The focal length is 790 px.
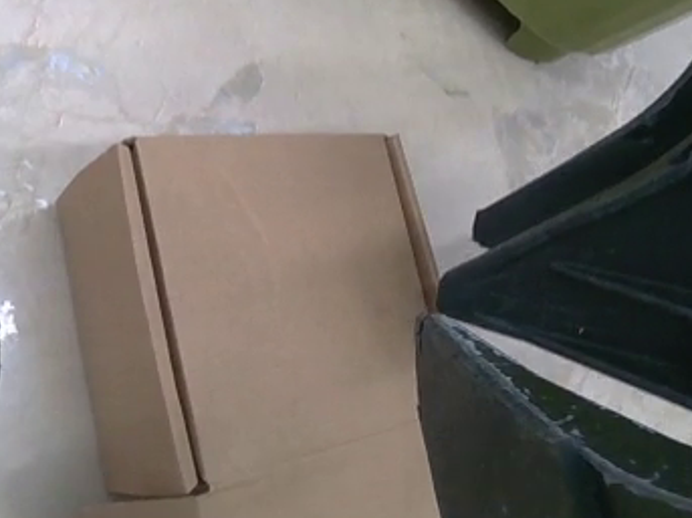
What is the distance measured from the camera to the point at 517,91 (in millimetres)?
449

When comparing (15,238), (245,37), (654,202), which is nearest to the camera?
(654,202)

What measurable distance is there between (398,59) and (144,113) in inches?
5.91

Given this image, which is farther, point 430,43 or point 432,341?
point 430,43

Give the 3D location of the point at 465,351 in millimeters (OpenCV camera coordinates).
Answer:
(18, 14, 124)

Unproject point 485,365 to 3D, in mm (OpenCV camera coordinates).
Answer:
(20, 15, 118)

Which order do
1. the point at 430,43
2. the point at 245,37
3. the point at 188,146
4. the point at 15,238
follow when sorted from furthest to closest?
1. the point at 430,43
2. the point at 245,37
3. the point at 15,238
4. the point at 188,146

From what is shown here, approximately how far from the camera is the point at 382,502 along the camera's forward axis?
250 mm

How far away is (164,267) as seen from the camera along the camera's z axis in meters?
0.220

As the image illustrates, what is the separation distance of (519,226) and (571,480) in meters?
0.225

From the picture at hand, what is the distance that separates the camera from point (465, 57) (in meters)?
0.429

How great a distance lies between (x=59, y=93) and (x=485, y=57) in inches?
9.81

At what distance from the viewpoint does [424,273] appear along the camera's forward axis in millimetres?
285

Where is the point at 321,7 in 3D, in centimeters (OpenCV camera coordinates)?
(-1.2, -12.2, 37.3)

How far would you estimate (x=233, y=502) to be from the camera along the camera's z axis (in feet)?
0.711

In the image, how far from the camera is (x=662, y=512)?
68 millimetres

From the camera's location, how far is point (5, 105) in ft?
0.868

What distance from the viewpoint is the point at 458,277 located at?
236 millimetres

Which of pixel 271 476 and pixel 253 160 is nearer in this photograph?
pixel 271 476

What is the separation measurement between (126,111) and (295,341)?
0.119 metres

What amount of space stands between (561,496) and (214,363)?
0.148 m

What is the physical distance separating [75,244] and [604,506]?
8.19 inches

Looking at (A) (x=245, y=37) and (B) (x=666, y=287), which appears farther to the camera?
(A) (x=245, y=37)
